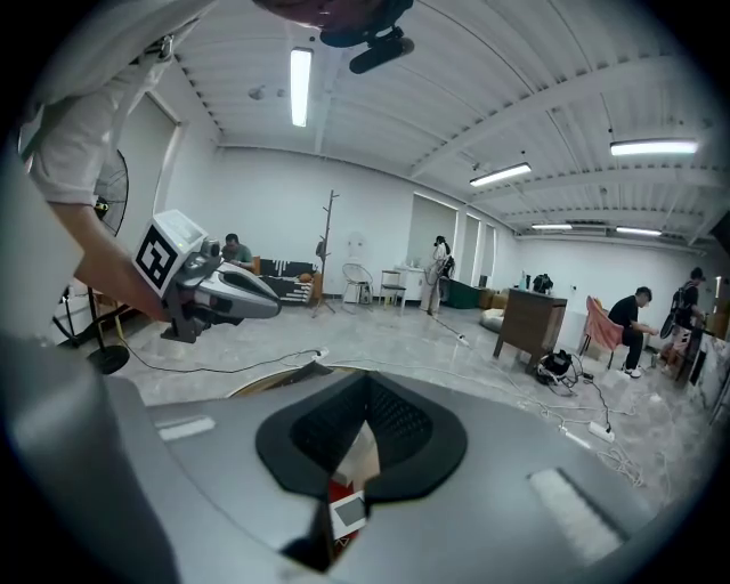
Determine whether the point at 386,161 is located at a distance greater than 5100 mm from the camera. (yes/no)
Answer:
No.
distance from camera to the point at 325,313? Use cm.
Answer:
Roughly 249.6 cm from the viewpoint.
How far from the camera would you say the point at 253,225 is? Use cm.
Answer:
Looks like 272.2 cm.
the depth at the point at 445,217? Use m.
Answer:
It's about 3.925 m away.
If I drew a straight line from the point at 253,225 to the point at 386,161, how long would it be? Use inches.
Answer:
They're about 111.1 in apart.
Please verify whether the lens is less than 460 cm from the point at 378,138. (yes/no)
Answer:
Yes.
